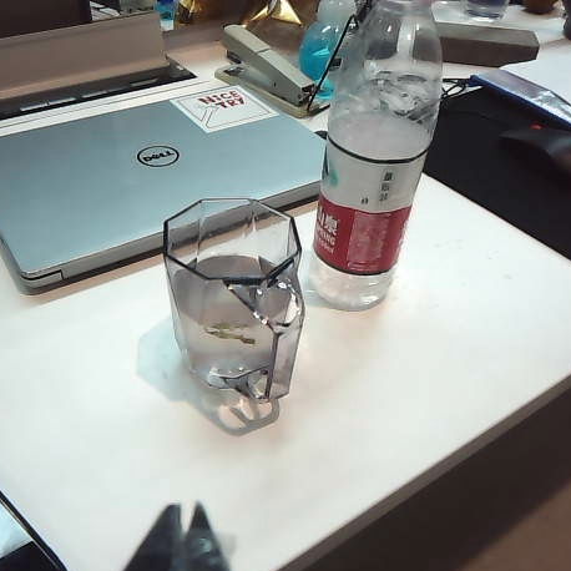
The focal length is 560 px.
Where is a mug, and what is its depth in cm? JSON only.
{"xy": [232, 301], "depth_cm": 29.6}
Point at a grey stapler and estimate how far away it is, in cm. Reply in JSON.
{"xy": [267, 69], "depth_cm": 67.2}
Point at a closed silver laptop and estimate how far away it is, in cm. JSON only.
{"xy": [119, 187], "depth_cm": 50.0}
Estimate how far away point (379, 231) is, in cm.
37.6
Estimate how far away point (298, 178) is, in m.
0.52
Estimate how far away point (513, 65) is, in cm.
73.7
